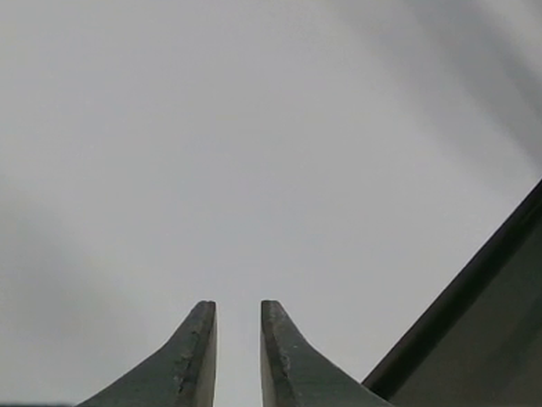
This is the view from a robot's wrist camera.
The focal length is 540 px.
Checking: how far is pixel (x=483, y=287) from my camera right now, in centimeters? 42
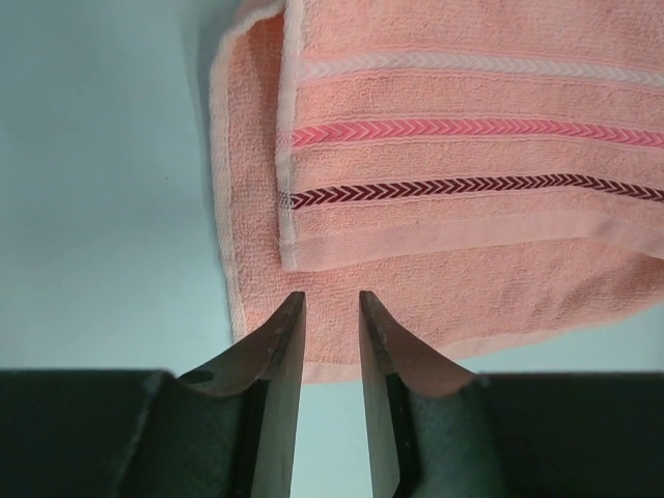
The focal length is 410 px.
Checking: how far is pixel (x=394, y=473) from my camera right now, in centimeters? 7
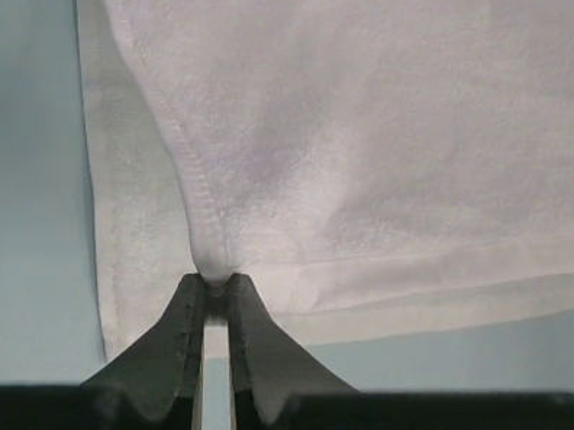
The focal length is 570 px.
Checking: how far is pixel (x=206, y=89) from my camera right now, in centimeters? 23
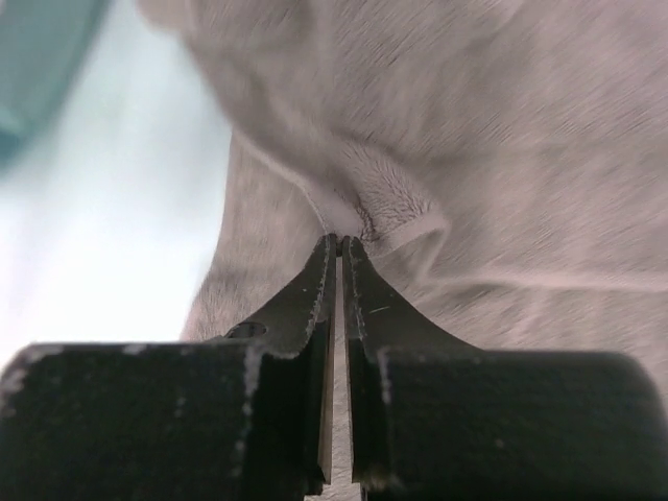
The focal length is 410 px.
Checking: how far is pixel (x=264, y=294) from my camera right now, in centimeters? 20
